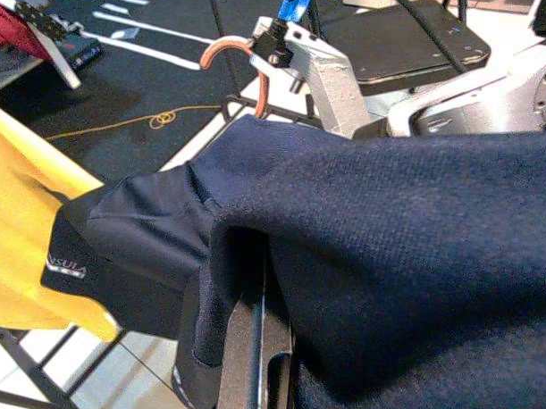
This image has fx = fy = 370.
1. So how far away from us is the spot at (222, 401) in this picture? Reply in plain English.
The depth is 6.5 centimetres.
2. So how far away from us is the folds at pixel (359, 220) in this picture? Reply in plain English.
The depth is 6.2 centimetres.
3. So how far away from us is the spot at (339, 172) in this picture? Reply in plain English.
The depth is 6.7 centimetres.
